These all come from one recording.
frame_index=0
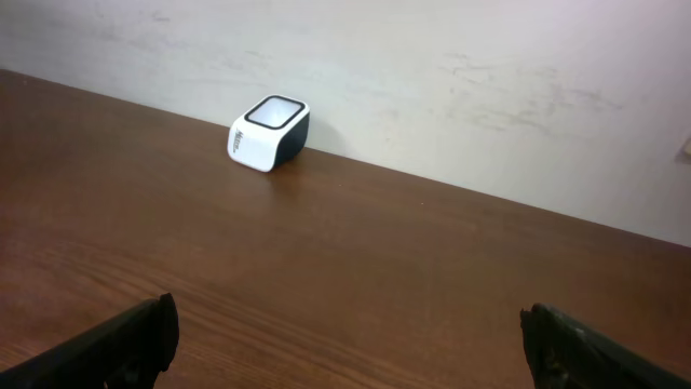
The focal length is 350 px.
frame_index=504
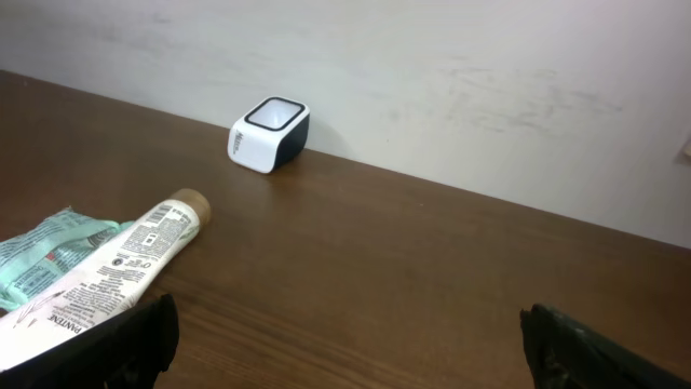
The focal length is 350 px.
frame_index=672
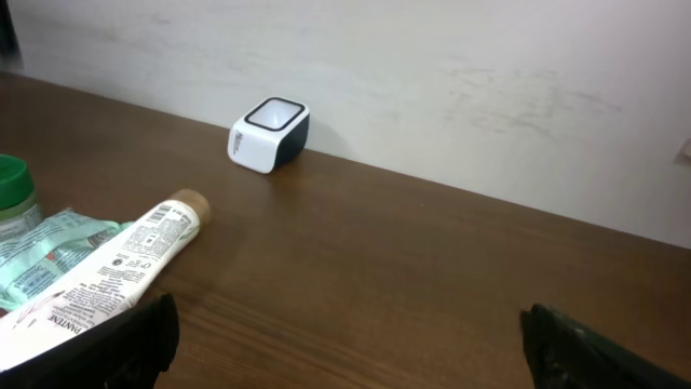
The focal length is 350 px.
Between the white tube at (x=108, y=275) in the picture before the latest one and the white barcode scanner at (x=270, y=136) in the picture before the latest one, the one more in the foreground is the white tube.
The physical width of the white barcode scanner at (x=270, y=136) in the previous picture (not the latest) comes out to 12 centimeters.
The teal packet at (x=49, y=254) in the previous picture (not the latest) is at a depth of 27 centimeters.
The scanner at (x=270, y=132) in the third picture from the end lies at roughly 53 centimeters from the camera.
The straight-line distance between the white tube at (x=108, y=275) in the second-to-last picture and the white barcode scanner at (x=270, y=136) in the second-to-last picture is 30 centimeters.
